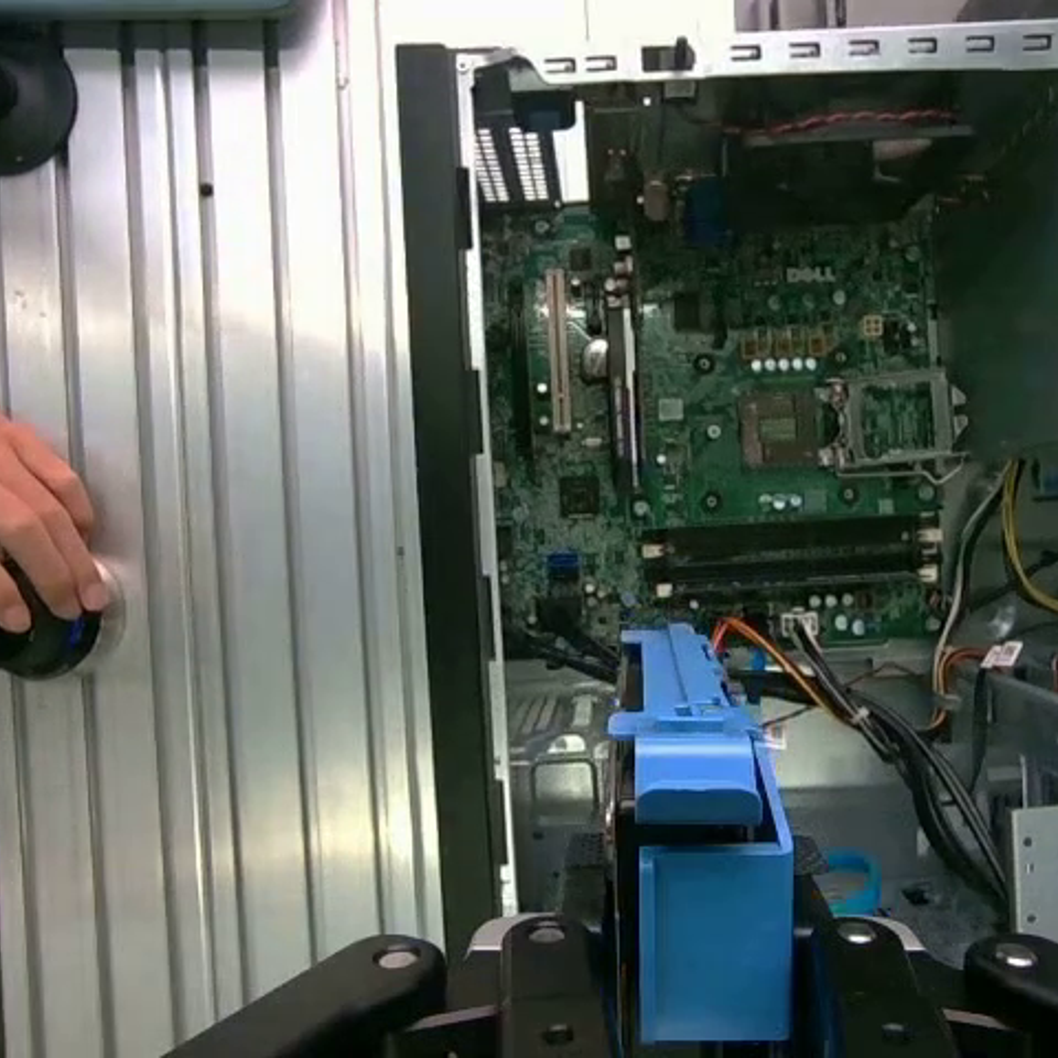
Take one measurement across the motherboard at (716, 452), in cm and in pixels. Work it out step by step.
Physical size ≈ 20.7 cm
Opposite edges: (713, 618), (720, 239)
Size in the image = sqrt((720 - 713)^2 + (618 - 239)^2) = 379 px
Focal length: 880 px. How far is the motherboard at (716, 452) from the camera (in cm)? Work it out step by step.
Depth = focal length * physical size / size in the image = 880 * 20.7 / 379 = 48.1 cm
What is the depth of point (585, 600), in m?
0.470
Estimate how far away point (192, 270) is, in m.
0.491
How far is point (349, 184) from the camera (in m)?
0.493
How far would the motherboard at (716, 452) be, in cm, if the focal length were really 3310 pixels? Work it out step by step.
Depth = focal length * physical size / size in the image = 3310 * 20.7 / 379 = 180.8 cm
